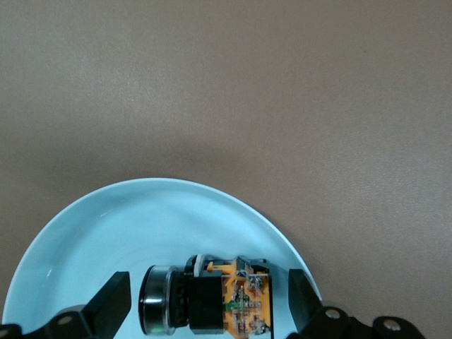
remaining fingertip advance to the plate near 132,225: 0.7 cm.
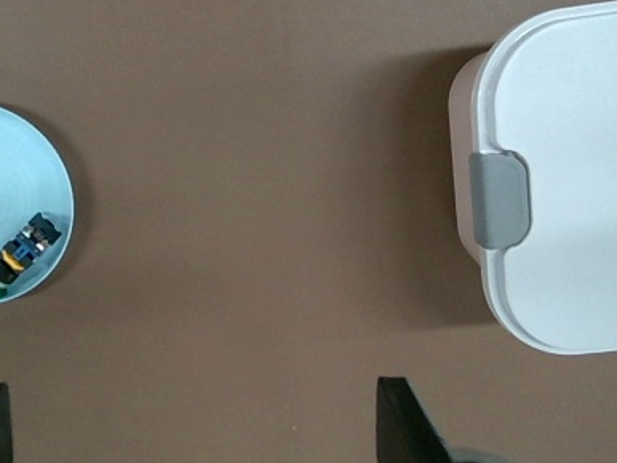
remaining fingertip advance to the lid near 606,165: 24.6 cm.
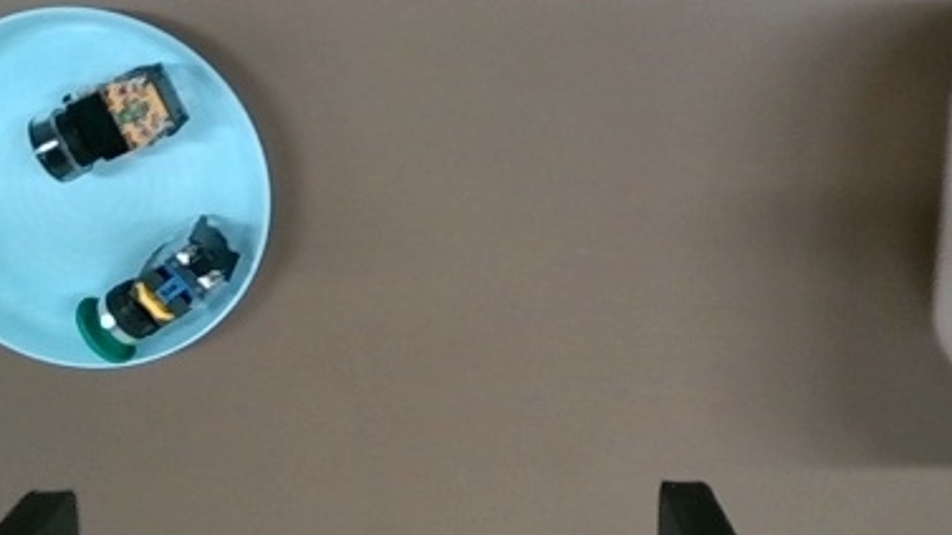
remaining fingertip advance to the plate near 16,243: 33.7 cm.
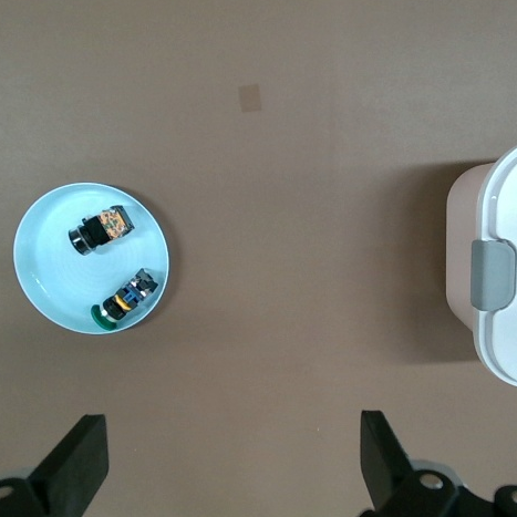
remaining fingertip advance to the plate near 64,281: 36.9 cm.
